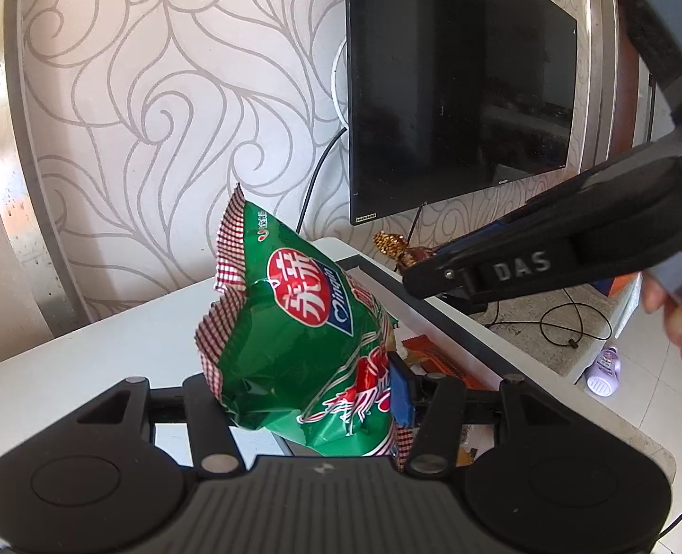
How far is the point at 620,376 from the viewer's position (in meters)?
1.211

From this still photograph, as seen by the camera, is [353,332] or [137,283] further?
[137,283]

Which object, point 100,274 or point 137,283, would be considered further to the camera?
point 137,283

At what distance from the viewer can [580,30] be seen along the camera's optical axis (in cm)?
90.3

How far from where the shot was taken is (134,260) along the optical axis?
46.6cm

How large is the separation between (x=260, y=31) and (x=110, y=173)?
0.294m

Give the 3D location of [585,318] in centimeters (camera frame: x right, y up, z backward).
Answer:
(74.7, -12.5, -88.8)

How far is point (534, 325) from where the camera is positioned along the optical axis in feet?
2.878

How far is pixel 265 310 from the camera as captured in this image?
10.6 centimetres

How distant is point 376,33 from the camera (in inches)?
16.79

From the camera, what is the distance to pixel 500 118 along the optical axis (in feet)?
2.238

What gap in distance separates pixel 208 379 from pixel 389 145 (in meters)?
0.527

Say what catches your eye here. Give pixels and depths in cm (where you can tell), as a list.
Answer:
- dark flat-screen television [459,98]: 58.1 cm
- pale tiled floor [634,405]

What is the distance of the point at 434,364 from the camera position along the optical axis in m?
0.283

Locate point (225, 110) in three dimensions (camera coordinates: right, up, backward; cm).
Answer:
(-16.4, 23.9, -44.9)

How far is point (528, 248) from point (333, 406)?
76mm

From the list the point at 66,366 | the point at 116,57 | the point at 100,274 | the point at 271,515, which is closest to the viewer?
the point at 271,515

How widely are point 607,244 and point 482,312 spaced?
921 millimetres
